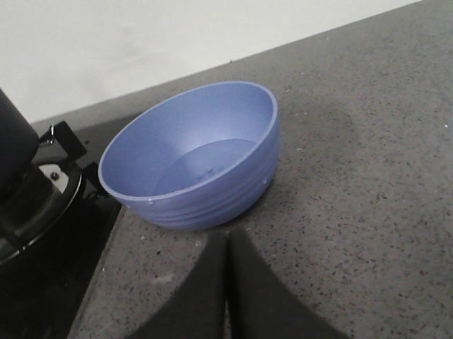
The periwinkle ribbed bowl at 194,162: still ahead of the fingertips after they advance 50 cm in the direction they face?
=> No.
is the gripper right of the periwinkle ribbed bowl at 194,162
=> Yes.
